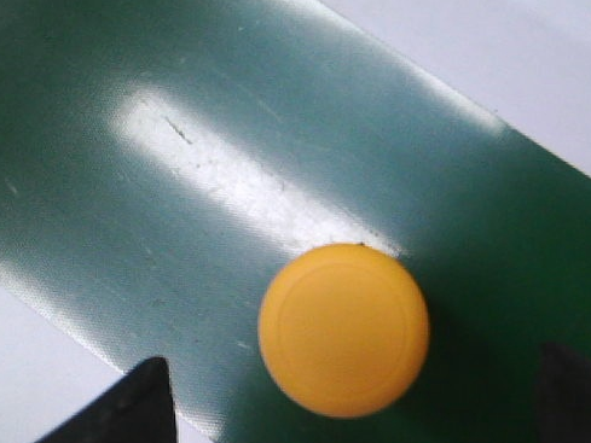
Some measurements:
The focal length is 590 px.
**Question:** Quick check: fingertips to the yellow button at (343, 315), along the approach axis, how far?
**Answer:** 3.0 centimetres

**Question:** What's the left-right and up-down distance between where the gripper is pointing and the yellow button at (343, 315)?
**Answer:** left 0.4 centimetres and up 0.2 centimetres

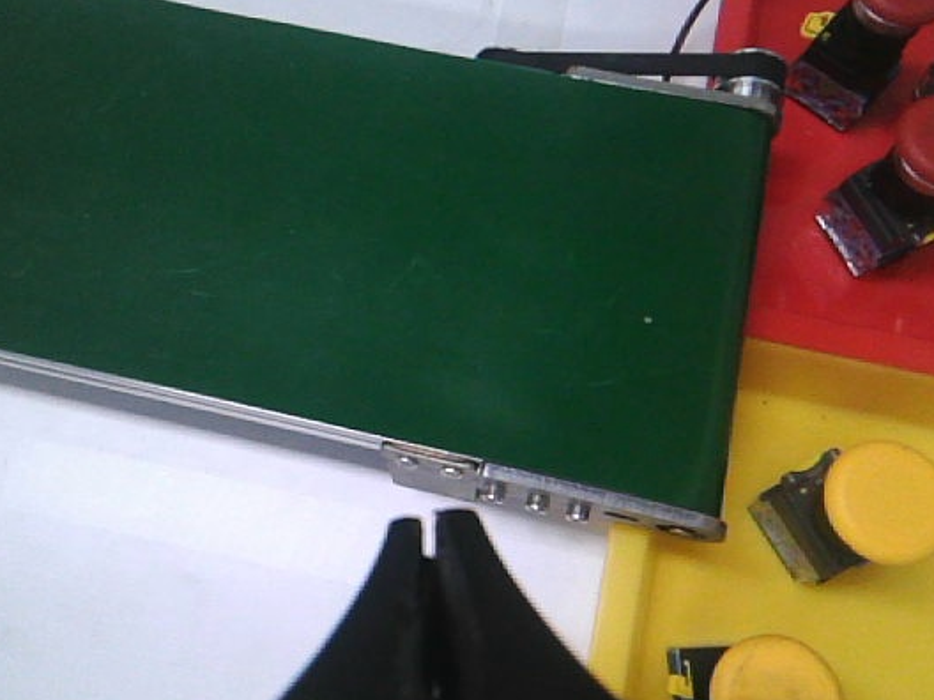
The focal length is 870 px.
**Question:** Quick check: fingertips to the long green conveyor belt at (347, 237), along the approach axis, how far?
**Answer:** 20.5 centimetres

**Question:** What's the left-right and up-down distance between where the gripper is pointing and the yellow tray at (904, 635)?
**Answer:** right 17.4 centimetres and down 14.4 centimetres

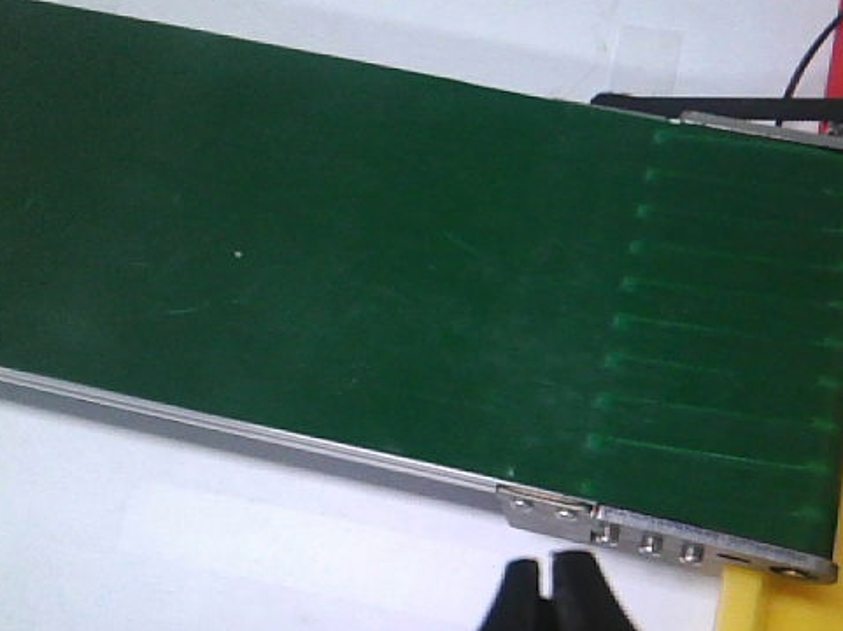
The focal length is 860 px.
**Question:** Quick check: fingertips to the long green conveyor belt at (593, 307), along the approach axis, how far?
**Answer:** 19.8 centimetres

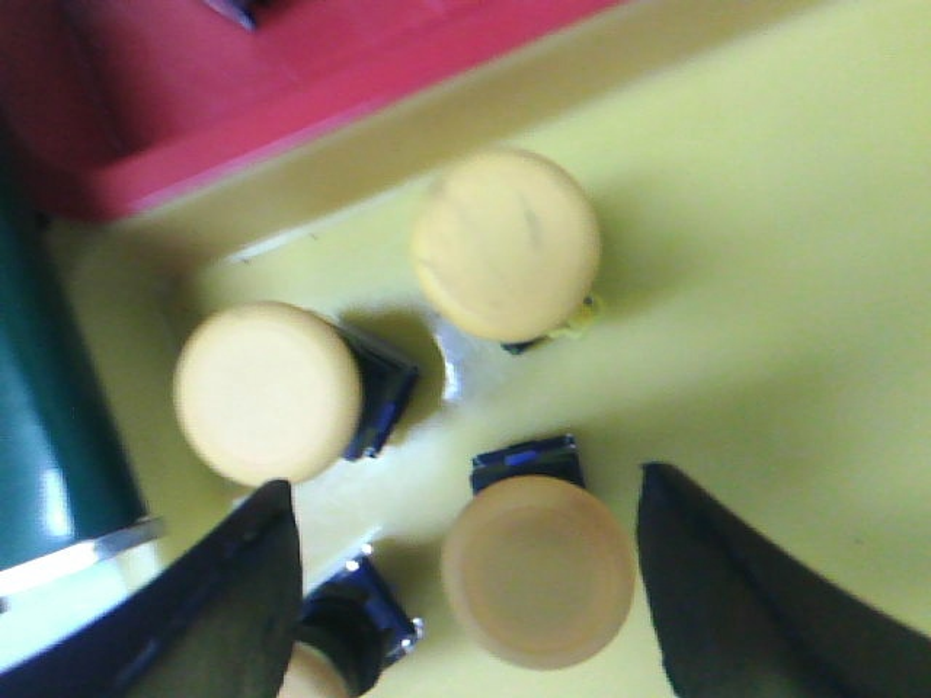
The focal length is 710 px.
**Question:** Quick check: fingertips to the yellow button at (266, 377), along the approach axis, how far?
**Answer:** 3.4 centimetres

